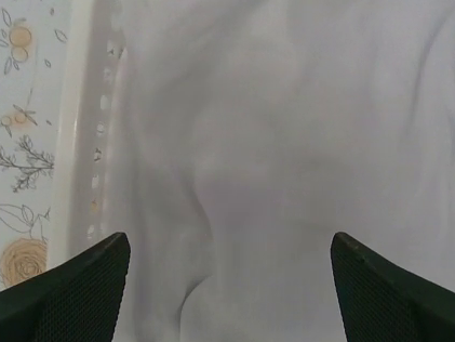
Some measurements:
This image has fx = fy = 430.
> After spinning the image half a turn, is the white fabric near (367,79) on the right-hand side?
no
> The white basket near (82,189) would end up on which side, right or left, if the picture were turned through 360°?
left
